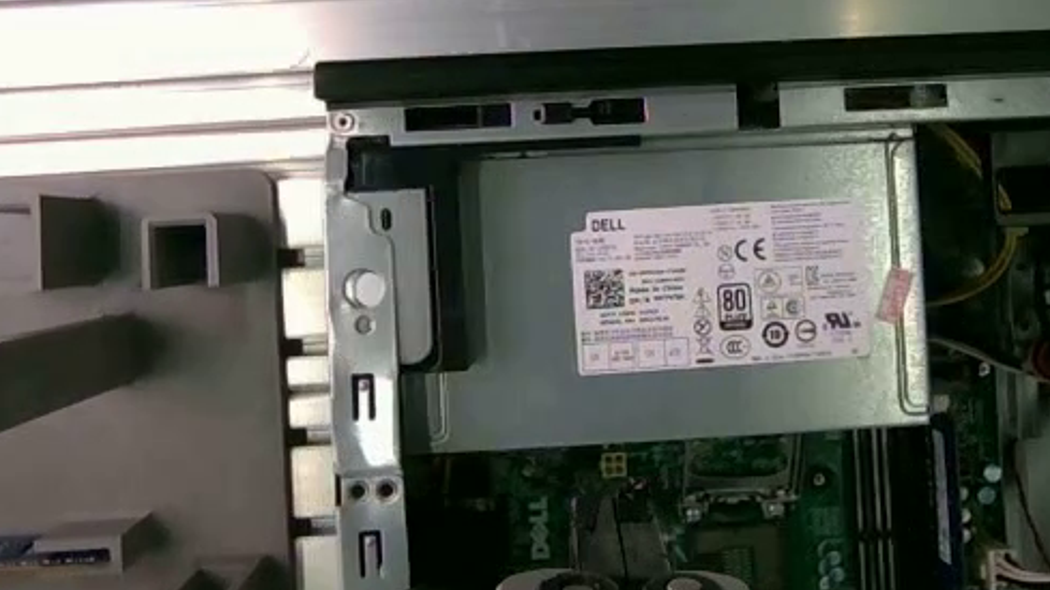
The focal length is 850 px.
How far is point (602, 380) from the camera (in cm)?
22.4
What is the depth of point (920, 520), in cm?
35.8
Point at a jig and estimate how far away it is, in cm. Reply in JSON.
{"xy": [95, 380], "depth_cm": 34.4}
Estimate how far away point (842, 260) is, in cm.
22.6
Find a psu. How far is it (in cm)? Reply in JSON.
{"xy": [683, 292], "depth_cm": 22.5}
